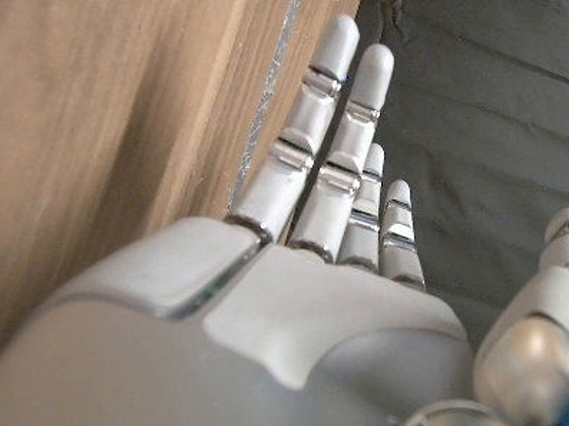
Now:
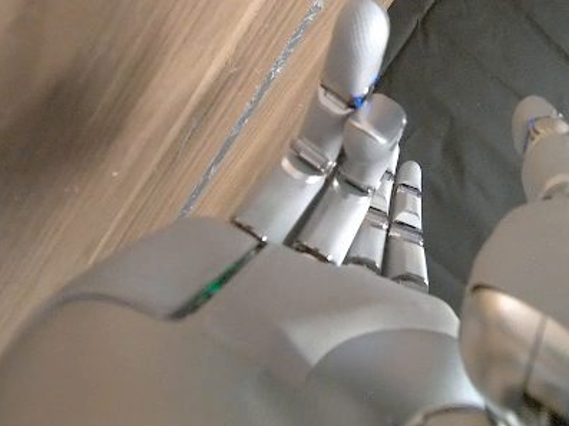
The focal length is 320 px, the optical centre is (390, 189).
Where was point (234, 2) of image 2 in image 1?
[182, 113]
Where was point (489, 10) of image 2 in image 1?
[426, 46]
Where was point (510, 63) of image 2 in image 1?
[463, 83]
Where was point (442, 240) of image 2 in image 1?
[461, 272]
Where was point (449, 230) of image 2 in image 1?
[465, 259]
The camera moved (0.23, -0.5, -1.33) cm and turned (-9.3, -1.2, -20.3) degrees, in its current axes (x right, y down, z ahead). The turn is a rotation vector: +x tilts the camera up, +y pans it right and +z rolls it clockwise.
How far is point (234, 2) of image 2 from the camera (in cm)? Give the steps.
In image 1: (182, 113)
Lens distortion: small, but non-square pixels can throw off triangulation
Estimated depth ≈ 17.2 cm
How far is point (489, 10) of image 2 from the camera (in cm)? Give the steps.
In image 1: (426, 46)
Lens distortion: small, but non-square pixels can throw off triangulation
Estimated depth ≈ 49.5 cm
